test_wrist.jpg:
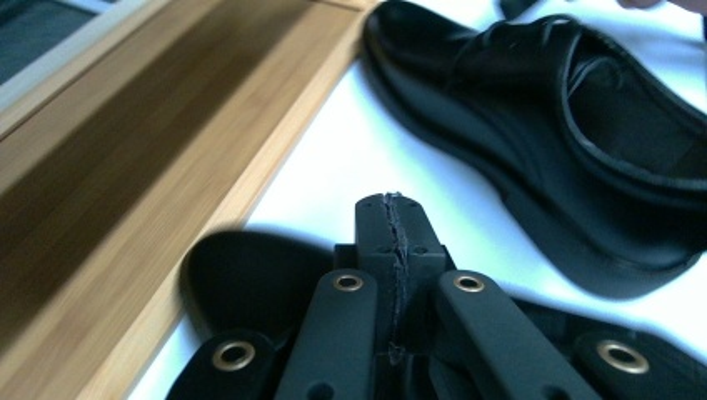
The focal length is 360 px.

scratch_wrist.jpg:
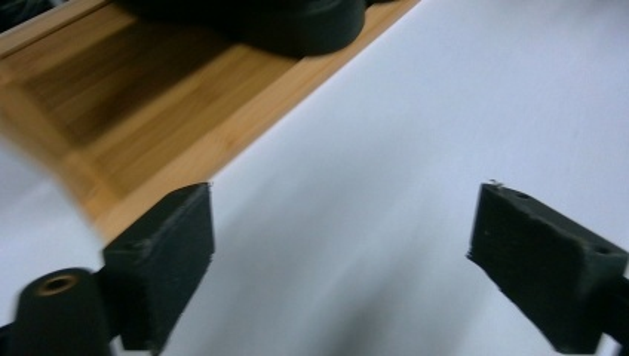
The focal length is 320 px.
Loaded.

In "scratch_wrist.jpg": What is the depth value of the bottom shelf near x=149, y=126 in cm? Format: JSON {"value_cm": 20.4}
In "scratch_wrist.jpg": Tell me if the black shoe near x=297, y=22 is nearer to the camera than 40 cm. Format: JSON {"value": true}
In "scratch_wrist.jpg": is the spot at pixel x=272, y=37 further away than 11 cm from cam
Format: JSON {"value": true}
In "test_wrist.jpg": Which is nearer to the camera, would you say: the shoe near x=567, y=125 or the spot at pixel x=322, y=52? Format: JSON {"value": "shoe near x=567, y=125"}
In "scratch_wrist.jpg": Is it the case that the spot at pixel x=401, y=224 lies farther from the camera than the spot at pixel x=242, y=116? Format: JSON {"value": false}
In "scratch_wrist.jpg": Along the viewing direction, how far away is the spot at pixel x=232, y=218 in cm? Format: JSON {"value_cm": 17.3}
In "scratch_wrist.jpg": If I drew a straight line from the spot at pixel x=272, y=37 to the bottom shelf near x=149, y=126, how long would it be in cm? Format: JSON {"value_cm": 10.1}
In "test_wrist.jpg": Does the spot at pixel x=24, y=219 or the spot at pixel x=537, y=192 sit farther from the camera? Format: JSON {"value": "spot at pixel x=24, y=219"}
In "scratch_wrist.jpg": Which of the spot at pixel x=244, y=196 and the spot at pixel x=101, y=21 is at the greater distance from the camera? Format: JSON {"value": "spot at pixel x=101, y=21"}
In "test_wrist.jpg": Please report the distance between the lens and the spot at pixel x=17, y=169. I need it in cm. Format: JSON {"value_cm": 26.3}
